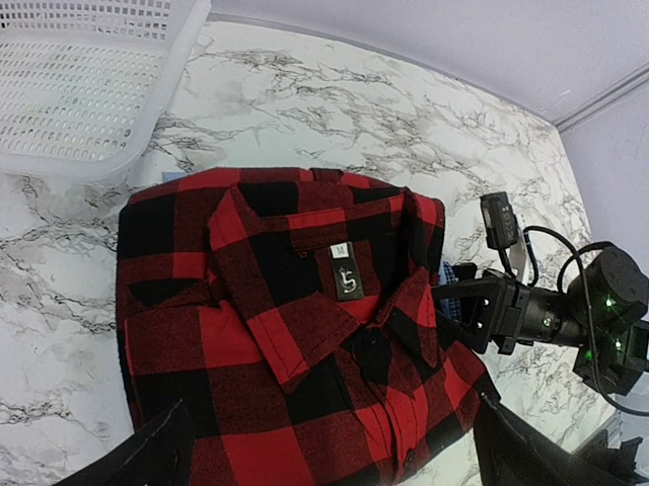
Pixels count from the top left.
Does the surface at (350, 286) sit beyond the 90 millimetres mark from the camera?
=> yes
For the log: distance between the surface at (608, 206) and the surface at (286, 236) (millimetres)? A rough figure will do.
=> 807 millimetres
Along the viewing direction, how far away is the surface at (397, 245) (millimetres)? A rough figure will do.
=> 243 millimetres
